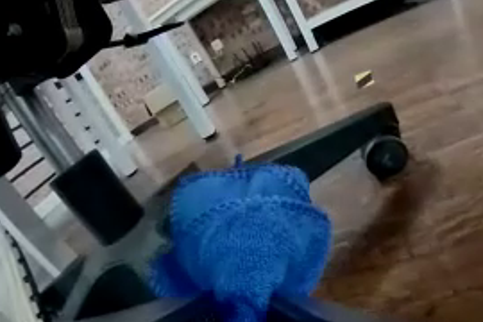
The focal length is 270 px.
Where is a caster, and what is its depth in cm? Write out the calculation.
Location: (385, 156)
Edge pixels: (370, 172), (402, 140)
Span in the image = √((402 - 370)² + (172 - 140)²) = 45 px
Real span ≈ 5.9 cm
Distance = focal length · real span / span in the image = 270 · 5.9 / 45 = 35.4 cm
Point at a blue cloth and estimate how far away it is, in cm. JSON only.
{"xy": [242, 228], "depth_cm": 10.4}
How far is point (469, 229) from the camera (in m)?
0.217
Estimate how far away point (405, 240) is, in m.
0.255
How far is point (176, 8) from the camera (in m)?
1.701
